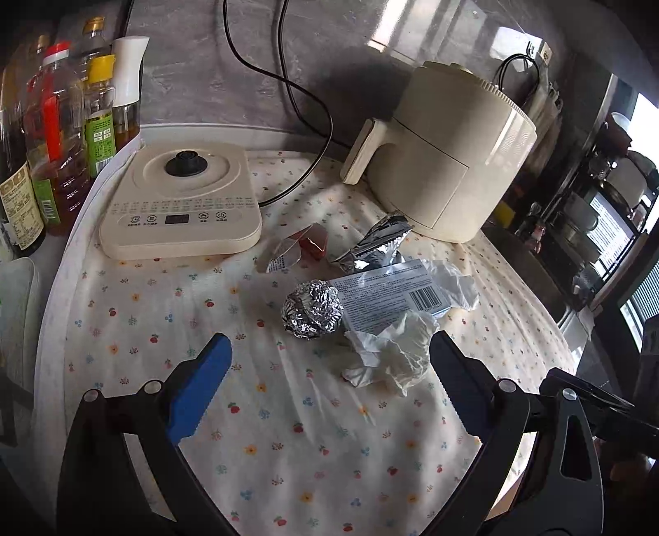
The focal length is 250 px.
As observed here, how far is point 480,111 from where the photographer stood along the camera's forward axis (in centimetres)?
23.0

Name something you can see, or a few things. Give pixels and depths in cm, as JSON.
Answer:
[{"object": "foil ball", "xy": [313, 309], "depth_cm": 18.0}]

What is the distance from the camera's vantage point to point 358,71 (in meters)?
0.35

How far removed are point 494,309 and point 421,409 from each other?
0.22 metres

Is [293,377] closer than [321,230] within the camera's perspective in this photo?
Yes

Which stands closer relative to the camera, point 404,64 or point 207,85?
point 207,85

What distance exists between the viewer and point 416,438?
15.7cm

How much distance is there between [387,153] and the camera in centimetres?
35.9

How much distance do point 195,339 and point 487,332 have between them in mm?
322

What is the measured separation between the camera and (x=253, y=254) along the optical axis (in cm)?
23.3

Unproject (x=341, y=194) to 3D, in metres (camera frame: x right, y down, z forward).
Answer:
(0.019, -0.104, 0.373)

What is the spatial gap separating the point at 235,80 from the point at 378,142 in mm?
247

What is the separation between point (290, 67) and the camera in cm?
31.2

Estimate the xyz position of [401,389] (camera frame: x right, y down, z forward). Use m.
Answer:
(0.056, 0.097, 0.175)

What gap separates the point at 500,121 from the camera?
230 millimetres

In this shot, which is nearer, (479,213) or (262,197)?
(262,197)

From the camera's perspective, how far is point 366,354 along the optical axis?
178 millimetres

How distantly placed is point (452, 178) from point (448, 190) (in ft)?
0.06
